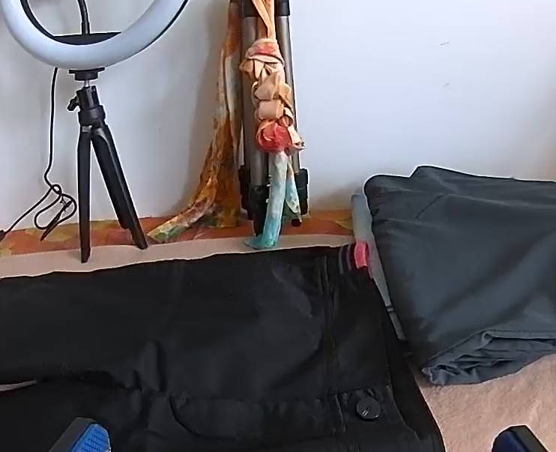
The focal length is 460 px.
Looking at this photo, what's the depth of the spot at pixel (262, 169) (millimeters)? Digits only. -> 529
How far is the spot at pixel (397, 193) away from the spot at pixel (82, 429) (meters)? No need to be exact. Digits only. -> 0.44
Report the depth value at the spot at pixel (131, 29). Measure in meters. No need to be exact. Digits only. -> 0.45
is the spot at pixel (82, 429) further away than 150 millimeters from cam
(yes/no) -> No.
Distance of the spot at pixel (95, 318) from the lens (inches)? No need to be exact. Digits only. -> 16
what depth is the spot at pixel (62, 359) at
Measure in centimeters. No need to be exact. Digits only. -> 32
